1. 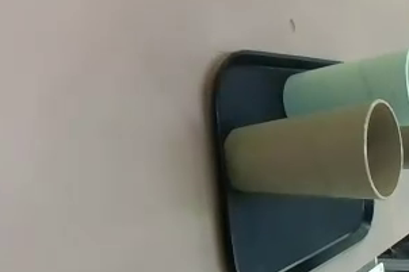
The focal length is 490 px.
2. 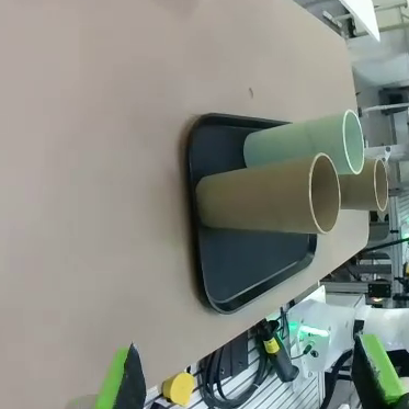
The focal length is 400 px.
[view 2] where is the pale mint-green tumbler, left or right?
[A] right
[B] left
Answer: A
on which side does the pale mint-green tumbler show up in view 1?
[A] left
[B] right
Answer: B
